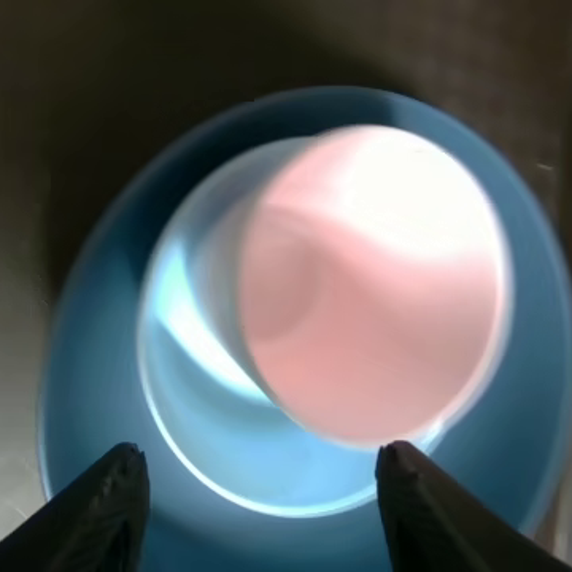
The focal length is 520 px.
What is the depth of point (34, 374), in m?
0.180
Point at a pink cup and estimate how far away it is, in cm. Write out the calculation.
Pixel: (375, 264)
Edge pixels: (373, 126), (373, 445)
Size in pixels = 445 − 126 = 319 px
True size ≈ 7.3 cm
Distance from the camera = focal length × true size ÷ size in pixels = 520 × 7.3 ÷ 319 = 11.9 cm
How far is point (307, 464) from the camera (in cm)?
19.7
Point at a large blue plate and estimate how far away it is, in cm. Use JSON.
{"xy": [499, 452], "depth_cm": 22.1}
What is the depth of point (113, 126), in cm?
18.5
